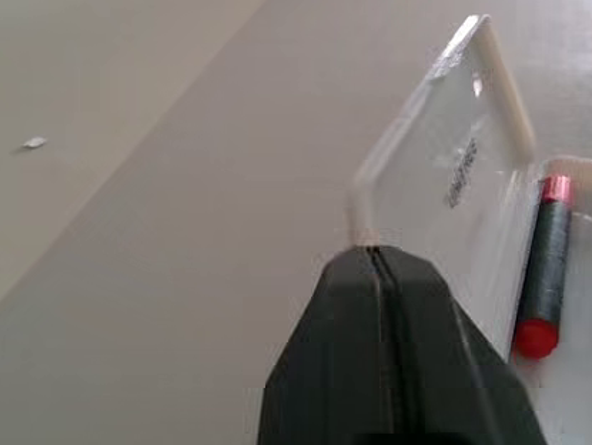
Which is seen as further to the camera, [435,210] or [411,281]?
[435,210]

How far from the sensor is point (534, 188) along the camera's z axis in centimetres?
28.3

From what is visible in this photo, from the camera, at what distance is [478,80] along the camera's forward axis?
24.0 cm

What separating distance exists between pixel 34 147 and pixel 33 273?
5.34 inches

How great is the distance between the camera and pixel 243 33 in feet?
1.80

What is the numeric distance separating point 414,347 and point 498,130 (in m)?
0.22

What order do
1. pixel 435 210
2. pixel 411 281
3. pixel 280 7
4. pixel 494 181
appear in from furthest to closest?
pixel 280 7, pixel 494 181, pixel 435 210, pixel 411 281

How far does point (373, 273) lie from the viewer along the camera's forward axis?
80 mm

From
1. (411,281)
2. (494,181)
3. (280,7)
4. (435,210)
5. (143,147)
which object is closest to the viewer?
(411,281)

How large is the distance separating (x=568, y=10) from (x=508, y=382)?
0.60 meters

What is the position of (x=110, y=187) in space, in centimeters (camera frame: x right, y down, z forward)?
(-11.0, -2.1, 34.5)

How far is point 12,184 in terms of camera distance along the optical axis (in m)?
0.36

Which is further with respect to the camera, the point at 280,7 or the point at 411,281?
the point at 280,7

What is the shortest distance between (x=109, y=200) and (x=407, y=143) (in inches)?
8.56

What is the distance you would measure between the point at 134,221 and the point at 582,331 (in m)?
0.23

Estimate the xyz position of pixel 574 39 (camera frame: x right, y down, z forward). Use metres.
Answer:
(0.249, -0.165, 0.489)

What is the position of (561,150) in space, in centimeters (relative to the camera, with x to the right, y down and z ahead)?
(16.2, -4.4, 33.4)

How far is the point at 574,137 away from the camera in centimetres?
34.5

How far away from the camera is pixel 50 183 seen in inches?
13.98

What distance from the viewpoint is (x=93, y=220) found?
12.59 inches

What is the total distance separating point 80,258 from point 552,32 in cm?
44.9

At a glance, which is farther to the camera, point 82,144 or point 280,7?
point 280,7

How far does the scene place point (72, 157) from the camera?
37.8cm
